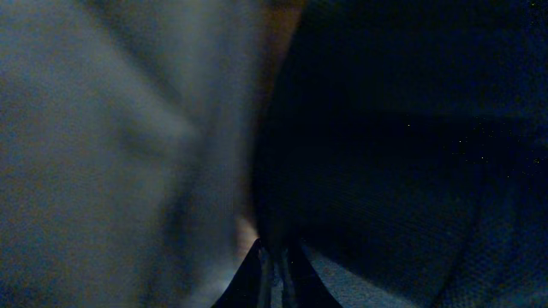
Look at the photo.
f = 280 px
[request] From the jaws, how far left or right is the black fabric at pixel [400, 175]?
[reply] The lateral shift required before the jaws line up with the black fabric at pixel [400, 175] is 3.8 cm to the right.
